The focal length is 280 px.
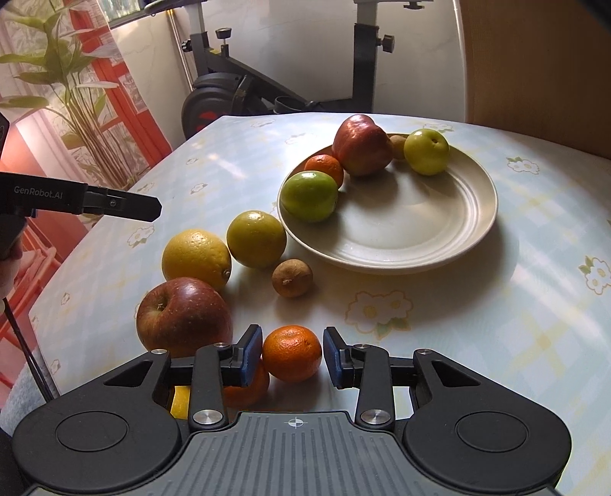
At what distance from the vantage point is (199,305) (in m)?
0.163

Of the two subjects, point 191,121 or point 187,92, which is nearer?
point 191,121

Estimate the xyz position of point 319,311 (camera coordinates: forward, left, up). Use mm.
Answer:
(201, -19, -31)

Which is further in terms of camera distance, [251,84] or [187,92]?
[187,92]

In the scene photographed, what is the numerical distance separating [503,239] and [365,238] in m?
0.122

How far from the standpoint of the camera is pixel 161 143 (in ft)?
2.634

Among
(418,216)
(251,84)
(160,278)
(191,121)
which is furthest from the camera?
(191,121)

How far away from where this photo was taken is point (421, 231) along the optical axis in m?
0.215

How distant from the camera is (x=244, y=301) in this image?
22.6 cm

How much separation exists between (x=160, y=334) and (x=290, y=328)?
0.079m

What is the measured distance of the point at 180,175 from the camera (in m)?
0.428

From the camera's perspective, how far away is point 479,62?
26.6 cm

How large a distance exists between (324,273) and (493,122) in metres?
0.389

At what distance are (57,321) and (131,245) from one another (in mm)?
157

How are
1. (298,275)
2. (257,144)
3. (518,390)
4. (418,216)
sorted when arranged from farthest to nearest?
(257,144) > (418,216) > (298,275) > (518,390)

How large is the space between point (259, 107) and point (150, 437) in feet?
3.363

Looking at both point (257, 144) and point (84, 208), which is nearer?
point (84, 208)

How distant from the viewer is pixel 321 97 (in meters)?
1.016

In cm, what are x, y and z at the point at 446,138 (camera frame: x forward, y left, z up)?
(30.7, -20.2, 16.9)

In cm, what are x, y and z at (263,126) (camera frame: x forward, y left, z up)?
(46.9, 5.2, 25.4)

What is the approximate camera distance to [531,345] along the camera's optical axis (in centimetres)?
13.2

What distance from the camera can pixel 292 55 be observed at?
0.915 meters

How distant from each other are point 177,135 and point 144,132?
19.53 inches
